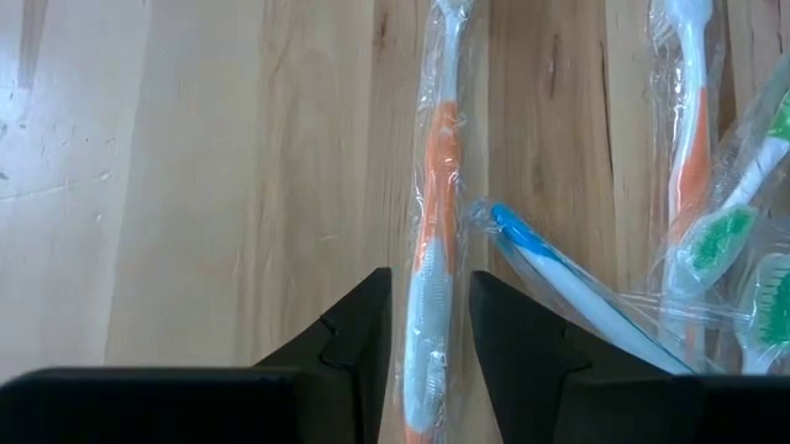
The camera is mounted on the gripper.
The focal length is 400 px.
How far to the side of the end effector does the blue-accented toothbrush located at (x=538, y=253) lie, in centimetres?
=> Right: 3.5 centimetres
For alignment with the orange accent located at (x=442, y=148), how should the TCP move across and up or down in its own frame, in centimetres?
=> Right: 0.6 centimetres; up: 3.2 centimetres
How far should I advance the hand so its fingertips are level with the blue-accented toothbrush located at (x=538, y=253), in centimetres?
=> ~2.2 centimetres
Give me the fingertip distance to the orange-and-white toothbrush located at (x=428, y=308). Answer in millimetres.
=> ~21 millimetres
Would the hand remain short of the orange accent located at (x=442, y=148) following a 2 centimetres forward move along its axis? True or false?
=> True
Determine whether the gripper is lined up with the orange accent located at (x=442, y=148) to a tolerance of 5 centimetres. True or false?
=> True
